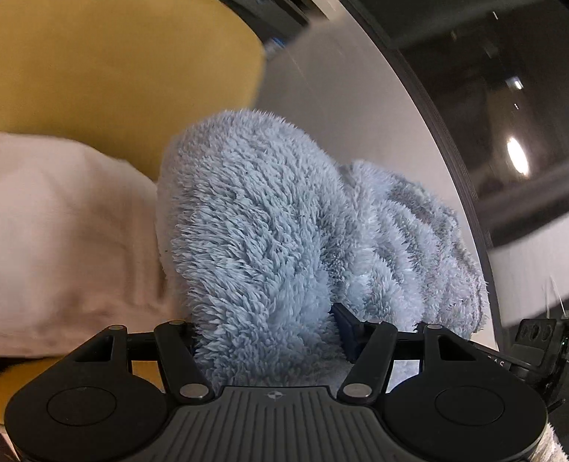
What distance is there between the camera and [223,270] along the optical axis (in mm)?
107

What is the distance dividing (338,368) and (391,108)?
0.854 metres

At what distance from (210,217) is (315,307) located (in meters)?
0.059

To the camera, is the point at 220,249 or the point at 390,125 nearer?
the point at 220,249

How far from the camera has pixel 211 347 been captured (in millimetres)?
99

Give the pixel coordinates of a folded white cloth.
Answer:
(58, 233)

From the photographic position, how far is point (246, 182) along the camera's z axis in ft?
0.376

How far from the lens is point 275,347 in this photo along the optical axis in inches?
4.22

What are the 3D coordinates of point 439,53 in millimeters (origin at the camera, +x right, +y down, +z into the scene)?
(590, -685, 765)

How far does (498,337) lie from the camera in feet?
2.287

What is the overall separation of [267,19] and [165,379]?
3.169 feet

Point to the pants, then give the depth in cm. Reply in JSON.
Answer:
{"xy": [265, 230], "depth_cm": 11.5}

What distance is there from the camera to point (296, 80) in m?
0.916

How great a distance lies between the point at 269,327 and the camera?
10.8cm

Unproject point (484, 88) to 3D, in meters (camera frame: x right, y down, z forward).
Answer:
(0.730, -0.528, 0.706)

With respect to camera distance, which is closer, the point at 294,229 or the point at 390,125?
the point at 294,229

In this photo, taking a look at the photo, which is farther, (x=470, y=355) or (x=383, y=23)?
(x=383, y=23)

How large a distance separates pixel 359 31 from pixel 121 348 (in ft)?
3.450

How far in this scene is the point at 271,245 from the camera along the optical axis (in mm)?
114
